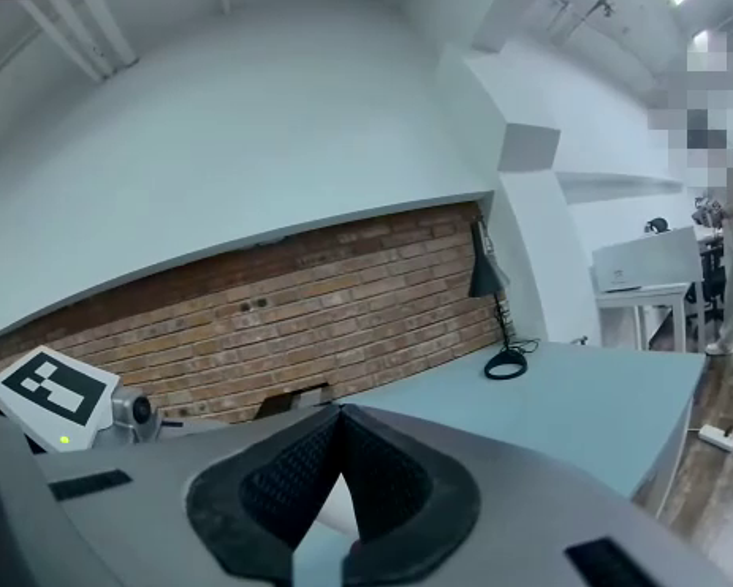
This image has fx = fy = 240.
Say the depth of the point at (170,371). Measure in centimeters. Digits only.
77.8
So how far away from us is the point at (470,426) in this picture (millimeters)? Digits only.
531
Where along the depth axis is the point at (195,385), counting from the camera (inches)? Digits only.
31.4
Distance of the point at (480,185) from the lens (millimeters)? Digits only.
981
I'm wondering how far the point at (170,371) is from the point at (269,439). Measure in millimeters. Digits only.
1088
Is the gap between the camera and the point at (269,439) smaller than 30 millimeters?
no
